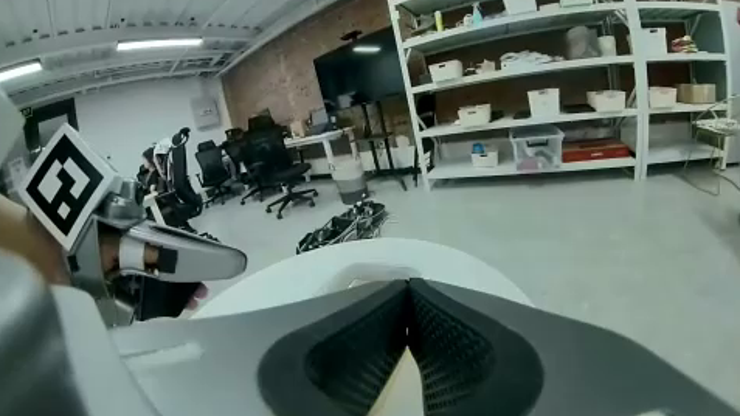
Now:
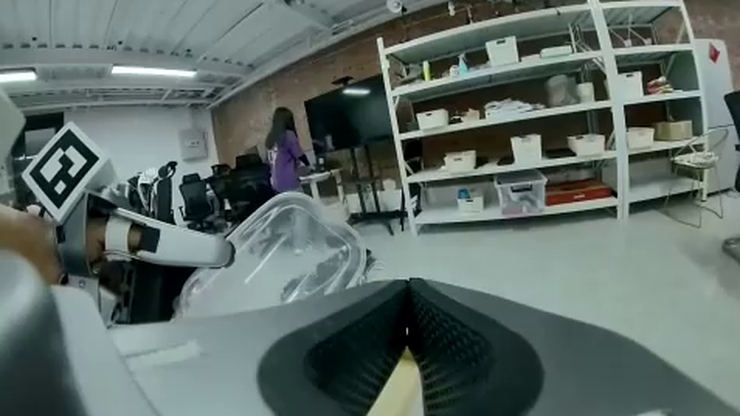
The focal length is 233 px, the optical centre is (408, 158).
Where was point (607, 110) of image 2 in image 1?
[629, 66]
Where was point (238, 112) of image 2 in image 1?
[247, 76]
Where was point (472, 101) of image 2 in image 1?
[487, 52]
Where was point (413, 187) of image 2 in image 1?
[426, 142]
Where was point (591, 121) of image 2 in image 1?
[612, 77]
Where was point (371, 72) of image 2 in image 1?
[381, 24]
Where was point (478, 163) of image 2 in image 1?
[493, 117]
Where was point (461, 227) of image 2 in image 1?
[475, 182]
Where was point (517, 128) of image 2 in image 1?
[534, 81]
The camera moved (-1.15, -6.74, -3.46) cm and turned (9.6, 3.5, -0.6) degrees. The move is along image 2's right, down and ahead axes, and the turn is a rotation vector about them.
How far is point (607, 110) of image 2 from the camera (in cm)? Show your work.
Same point in image 1: (629, 66)
Lens distortion: too large to triangulate
Depth by eye ≈ 205.5 cm
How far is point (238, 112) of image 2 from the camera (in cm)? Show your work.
Same point in image 1: (247, 76)
Lens distortion: too large to triangulate
Depth by eye ≈ 390.6 cm
